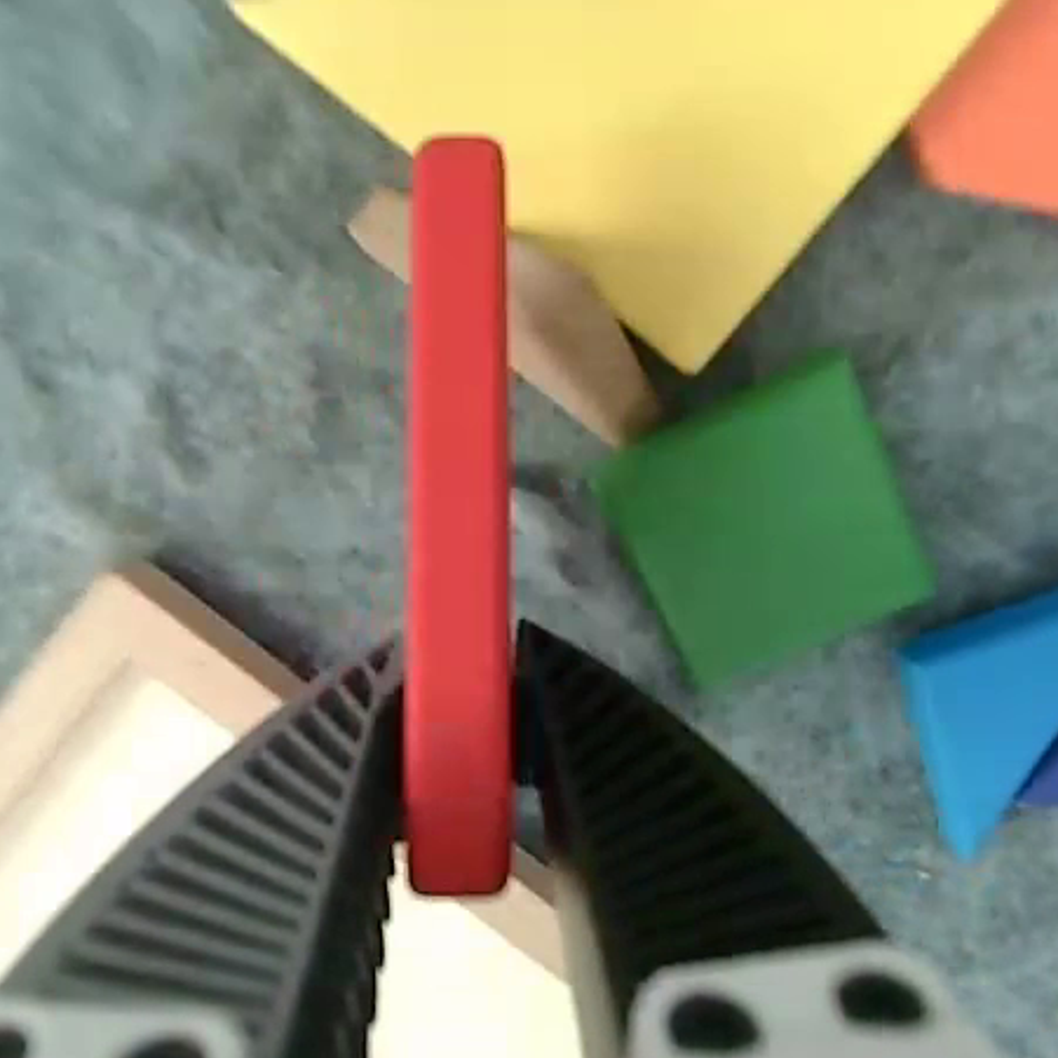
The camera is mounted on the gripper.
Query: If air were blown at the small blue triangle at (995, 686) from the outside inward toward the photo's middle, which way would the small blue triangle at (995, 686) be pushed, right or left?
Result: left
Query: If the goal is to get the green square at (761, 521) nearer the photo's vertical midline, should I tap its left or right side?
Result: right
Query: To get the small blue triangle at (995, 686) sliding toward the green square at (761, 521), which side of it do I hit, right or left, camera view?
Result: right
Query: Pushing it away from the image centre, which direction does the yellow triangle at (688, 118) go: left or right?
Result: right
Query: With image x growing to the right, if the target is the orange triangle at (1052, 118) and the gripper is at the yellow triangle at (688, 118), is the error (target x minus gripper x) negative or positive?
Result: positive
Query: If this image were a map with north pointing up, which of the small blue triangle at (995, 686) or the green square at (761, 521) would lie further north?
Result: the green square
